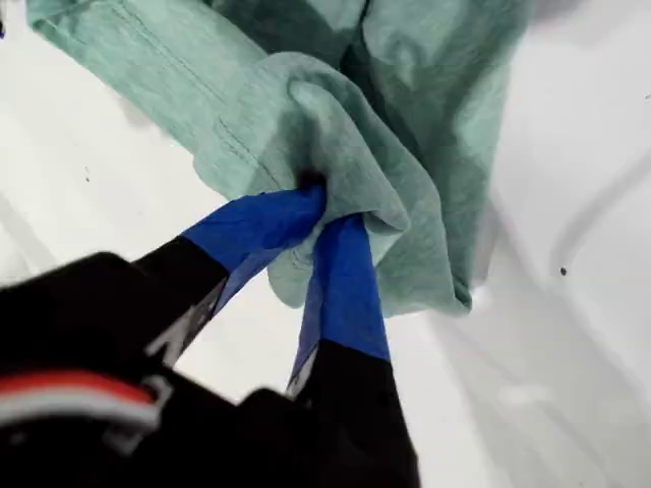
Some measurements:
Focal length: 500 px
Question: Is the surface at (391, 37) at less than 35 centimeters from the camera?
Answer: Yep.

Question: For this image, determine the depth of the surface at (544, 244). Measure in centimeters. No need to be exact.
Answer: It's about 19 centimeters away.

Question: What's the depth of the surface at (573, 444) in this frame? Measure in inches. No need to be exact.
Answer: About 9 inches.

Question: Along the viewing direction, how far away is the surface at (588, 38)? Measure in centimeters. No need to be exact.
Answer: Depth: 15 centimeters.

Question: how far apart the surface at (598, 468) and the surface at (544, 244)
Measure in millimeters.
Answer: My estimate is 113 millimeters.

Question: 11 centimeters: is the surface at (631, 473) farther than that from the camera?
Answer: Yep.

